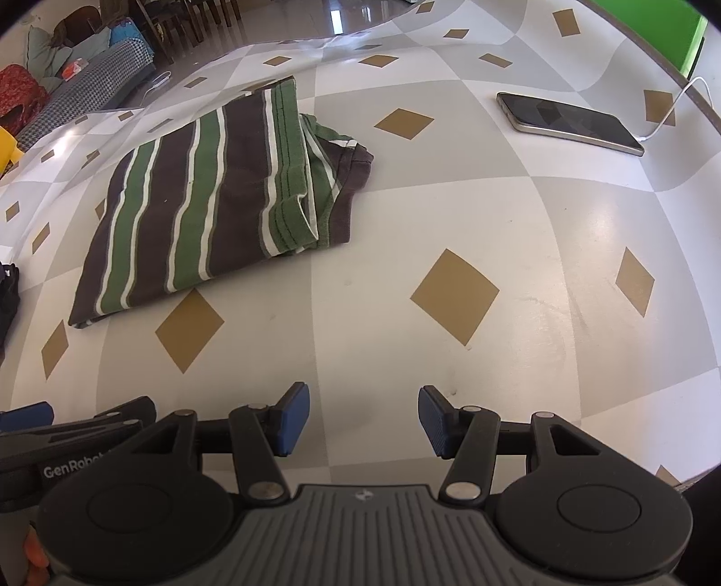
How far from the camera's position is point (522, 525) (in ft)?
0.147

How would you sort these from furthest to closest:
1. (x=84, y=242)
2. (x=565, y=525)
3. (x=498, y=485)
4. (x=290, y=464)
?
1. (x=84, y=242)
2. (x=290, y=464)
3. (x=498, y=485)
4. (x=565, y=525)

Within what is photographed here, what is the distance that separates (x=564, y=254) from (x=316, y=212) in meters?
0.181

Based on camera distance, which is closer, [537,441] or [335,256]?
[537,441]

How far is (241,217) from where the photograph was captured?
0.697ft

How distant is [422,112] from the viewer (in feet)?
0.950

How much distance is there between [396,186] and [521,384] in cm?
16.6

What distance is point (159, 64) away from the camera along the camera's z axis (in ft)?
4.812

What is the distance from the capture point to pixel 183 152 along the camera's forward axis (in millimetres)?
253

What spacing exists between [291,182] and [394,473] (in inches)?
7.72

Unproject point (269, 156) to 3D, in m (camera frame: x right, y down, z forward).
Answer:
(-0.075, -0.126, 0.242)

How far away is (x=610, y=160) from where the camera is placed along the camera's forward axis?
0.795 feet

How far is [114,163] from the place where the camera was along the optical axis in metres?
0.350

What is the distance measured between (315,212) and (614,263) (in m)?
0.237

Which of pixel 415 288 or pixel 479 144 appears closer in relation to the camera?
pixel 415 288

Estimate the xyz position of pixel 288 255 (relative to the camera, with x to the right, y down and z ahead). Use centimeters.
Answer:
(-5.0, -3.8, 21.8)

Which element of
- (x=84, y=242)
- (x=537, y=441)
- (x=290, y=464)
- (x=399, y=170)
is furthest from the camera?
(x=84, y=242)

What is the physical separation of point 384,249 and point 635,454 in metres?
0.248

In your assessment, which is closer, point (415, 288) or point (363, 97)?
point (415, 288)

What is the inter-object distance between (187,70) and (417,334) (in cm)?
211.1

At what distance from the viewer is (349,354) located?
0.619 ft

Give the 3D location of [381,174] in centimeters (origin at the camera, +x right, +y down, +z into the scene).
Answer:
(1.4, -11.0, 25.0)

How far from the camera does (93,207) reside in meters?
0.309
